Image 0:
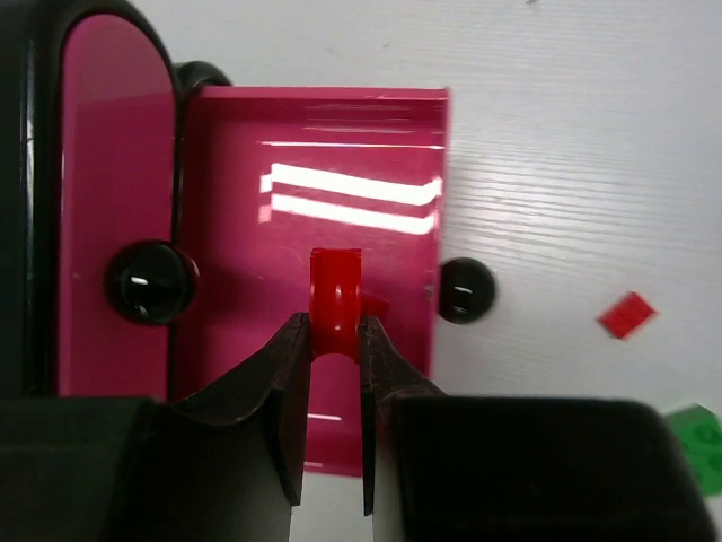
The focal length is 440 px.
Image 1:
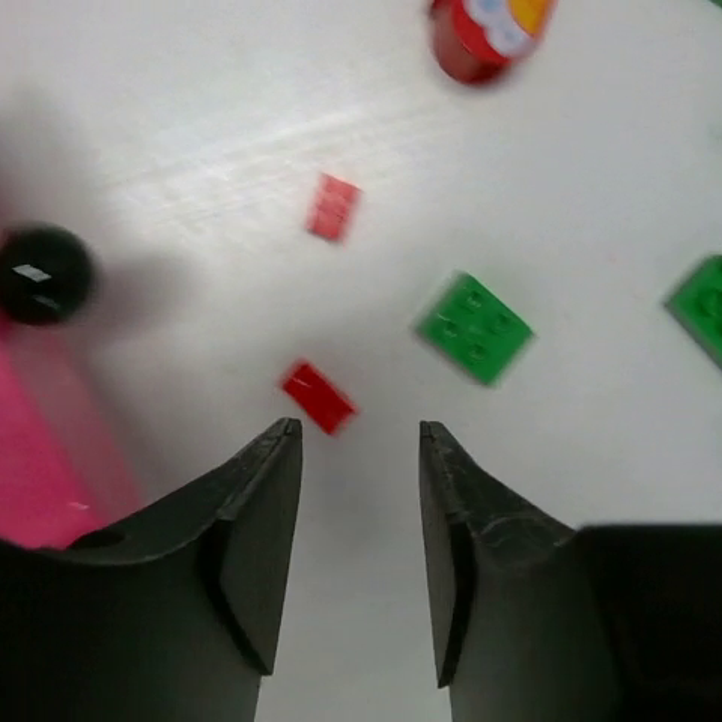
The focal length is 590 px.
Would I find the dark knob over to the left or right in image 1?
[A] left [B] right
[A]
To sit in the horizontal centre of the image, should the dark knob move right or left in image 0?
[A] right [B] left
[A]
